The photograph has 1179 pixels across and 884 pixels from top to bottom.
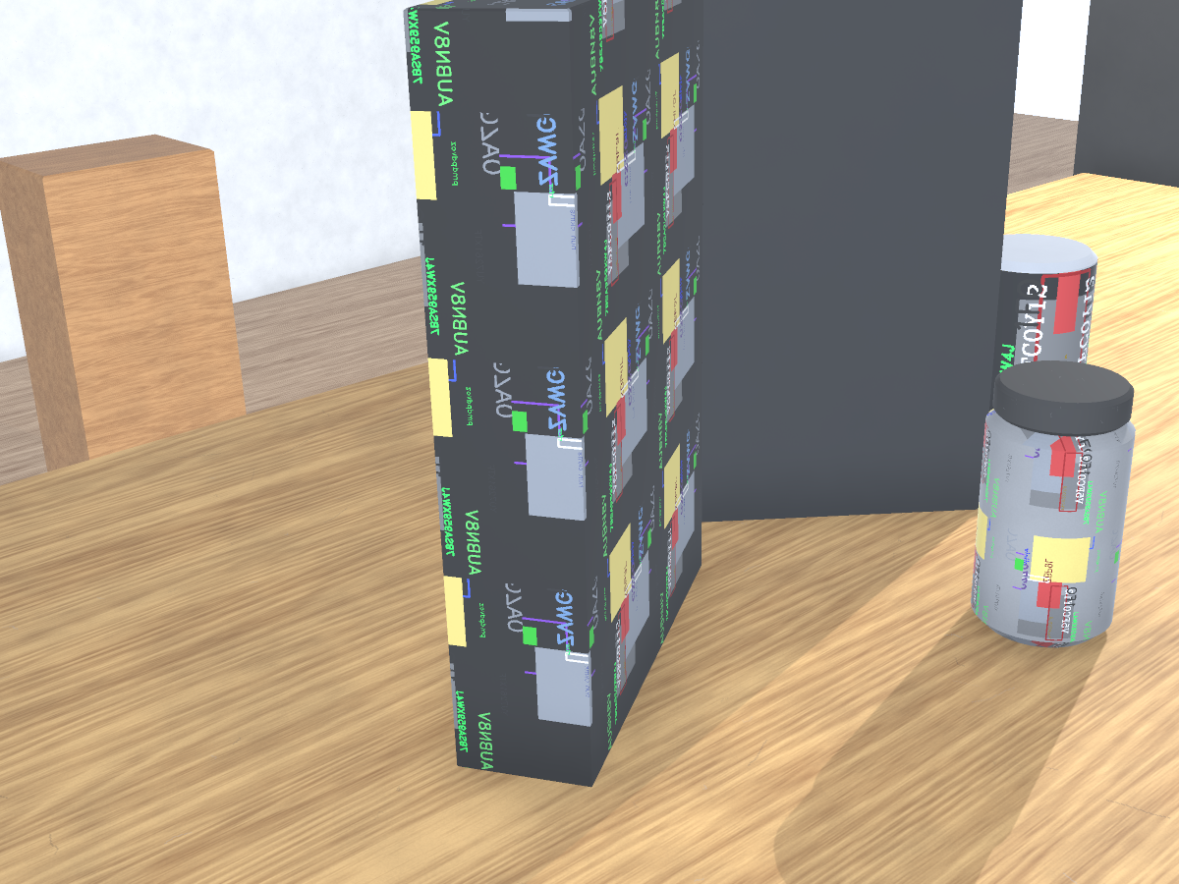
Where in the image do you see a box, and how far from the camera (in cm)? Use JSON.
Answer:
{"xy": [560, 357], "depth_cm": 50.0}

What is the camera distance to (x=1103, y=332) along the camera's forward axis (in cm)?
105.6

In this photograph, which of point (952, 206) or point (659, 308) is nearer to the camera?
point (659, 308)

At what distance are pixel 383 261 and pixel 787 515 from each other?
3.246m

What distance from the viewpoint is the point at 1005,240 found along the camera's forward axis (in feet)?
2.870

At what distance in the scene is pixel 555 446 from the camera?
0.514 m

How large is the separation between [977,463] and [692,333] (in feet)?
0.663

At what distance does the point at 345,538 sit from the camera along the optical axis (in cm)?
77.4

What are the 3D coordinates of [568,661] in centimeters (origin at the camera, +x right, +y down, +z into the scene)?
(-0.8, 8.1, 54.6)

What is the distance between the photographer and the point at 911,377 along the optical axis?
2.481 ft

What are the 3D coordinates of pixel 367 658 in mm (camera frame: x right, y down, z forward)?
(-99, 97, 659)

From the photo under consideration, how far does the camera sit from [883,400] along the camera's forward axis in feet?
2.494

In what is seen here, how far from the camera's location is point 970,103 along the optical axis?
2.312ft

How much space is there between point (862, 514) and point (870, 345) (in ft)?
0.311

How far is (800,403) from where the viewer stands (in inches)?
29.86

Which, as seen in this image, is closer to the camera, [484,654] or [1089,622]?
[484,654]

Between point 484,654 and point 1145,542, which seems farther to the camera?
point 1145,542

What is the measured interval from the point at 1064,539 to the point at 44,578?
49.1 centimetres
